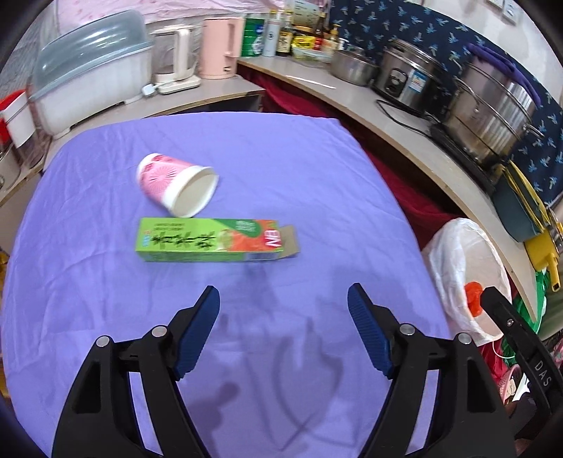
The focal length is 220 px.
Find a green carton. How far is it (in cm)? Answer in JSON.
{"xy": [214, 240], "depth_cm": 19.9}
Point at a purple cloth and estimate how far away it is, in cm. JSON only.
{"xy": [106, 317], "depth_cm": 14.8}
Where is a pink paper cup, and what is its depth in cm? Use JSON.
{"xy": [176, 185], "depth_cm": 19.7}
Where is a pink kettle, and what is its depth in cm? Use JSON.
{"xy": [220, 47], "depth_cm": 50.7}
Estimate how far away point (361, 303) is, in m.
0.093
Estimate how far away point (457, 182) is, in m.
0.392
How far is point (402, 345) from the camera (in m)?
0.064
